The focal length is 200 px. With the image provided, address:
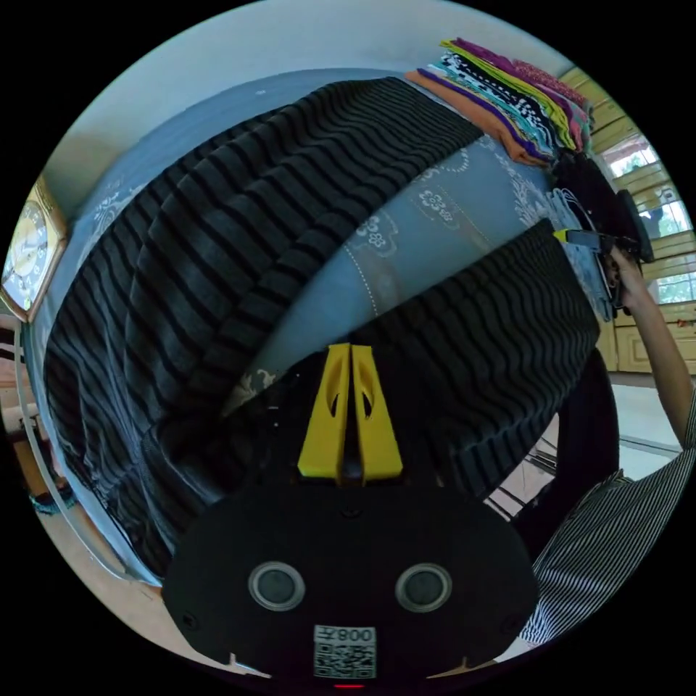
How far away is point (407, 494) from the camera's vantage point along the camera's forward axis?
50 mm

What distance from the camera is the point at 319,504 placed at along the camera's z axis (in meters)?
0.05

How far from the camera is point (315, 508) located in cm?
4.7

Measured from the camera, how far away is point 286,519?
0.142 ft

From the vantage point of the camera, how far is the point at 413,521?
0.140ft

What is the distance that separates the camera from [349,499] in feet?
0.16
